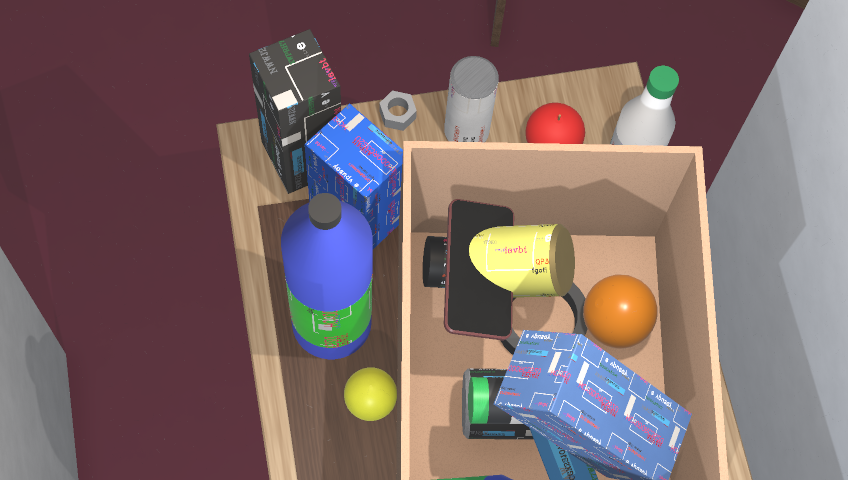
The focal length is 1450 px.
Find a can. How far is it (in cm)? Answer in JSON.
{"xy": [470, 100], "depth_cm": 157.5}
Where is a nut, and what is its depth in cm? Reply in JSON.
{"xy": [397, 101], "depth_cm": 170.0}
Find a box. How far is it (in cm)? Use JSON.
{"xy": [357, 169], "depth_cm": 149.4}
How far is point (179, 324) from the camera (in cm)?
236.8
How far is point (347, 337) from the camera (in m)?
1.529
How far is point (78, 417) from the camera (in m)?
2.302
